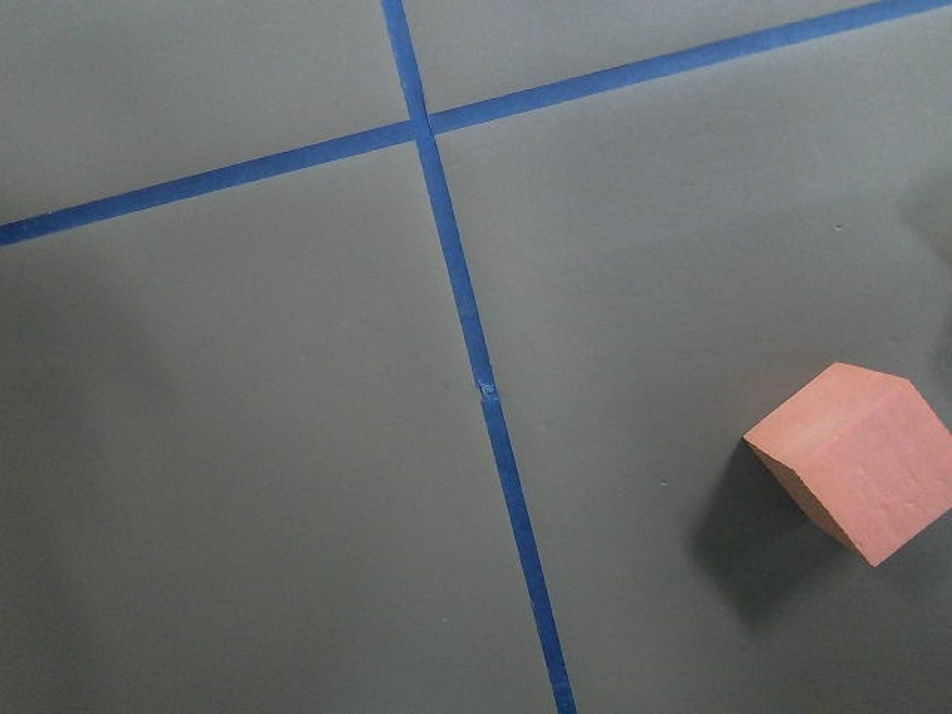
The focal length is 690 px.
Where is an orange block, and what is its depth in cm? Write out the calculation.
Location: (857, 446)
Opposite edges: (807, 386), (922, 528)
Apparent span = sqrt((922 - 807)^2 + (528 - 386)^2) = 183 px
True span ≈ 8.1 cm
Distance from the camera = focal length * true span / apparent span = 690 * 8.1 / 183 = 30.5 cm
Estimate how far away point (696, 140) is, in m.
0.340
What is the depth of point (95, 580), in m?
0.363
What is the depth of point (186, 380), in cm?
35.2
